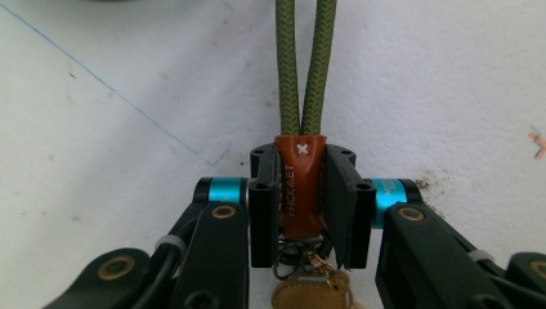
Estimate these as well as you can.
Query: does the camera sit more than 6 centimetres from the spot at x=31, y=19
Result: yes
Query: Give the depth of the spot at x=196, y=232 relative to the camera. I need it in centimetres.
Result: 6.2 centimetres
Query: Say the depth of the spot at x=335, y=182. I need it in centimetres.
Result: 8.2 centimetres
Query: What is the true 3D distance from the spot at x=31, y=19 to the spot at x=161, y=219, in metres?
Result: 0.112 metres
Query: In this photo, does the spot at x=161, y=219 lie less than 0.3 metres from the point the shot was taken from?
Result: yes
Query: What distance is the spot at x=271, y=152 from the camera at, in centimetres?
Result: 8.9 centimetres
